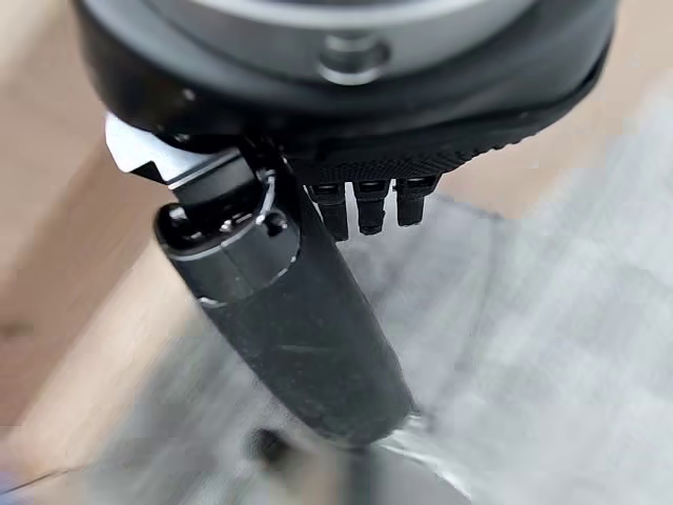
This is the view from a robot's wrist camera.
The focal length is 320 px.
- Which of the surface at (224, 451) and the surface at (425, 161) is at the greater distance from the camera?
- the surface at (224, 451)
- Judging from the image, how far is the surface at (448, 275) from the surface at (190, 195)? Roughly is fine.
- about 57 centimeters
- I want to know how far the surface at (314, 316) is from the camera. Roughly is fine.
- about 8 centimeters
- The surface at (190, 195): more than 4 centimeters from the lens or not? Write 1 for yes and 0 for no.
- 1
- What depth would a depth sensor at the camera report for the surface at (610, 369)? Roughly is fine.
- about 51 centimeters
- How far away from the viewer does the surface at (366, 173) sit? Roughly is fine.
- about 8 centimeters
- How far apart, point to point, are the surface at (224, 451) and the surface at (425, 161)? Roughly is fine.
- about 69 centimeters
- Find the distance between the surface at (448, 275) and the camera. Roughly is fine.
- about 58 centimeters
